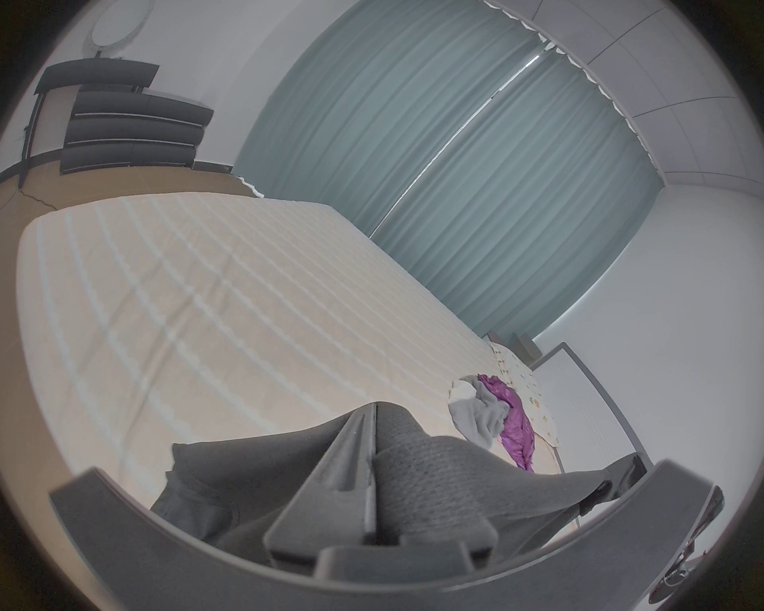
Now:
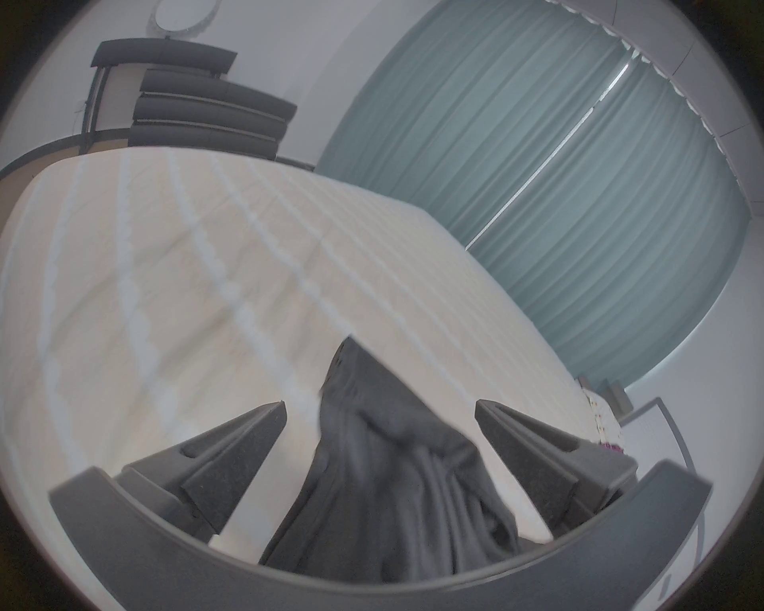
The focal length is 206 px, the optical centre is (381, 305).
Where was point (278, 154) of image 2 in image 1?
[196, 159]
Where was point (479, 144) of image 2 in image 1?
[380, 140]
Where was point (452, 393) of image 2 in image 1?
[313, 331]
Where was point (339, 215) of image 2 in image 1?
[245, 232]
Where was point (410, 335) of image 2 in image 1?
[287, 302]
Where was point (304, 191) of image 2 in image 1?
[219, 217]
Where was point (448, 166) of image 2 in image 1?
[353, 162]
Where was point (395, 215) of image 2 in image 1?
[295, 218]
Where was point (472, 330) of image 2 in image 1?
[343, 298]
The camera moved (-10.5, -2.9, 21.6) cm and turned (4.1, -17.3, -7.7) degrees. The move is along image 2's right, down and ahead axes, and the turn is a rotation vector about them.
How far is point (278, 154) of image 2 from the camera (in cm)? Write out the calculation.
Same point in image 1: (196, 159)
Lens distortion: too large to triangulate
Estimated depth: about 146.9 cm
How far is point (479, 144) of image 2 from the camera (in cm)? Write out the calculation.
Same point in image 1: (380, 140)
Lens distortion: too large to triangulate
Estimated depth: about 107.0 cm
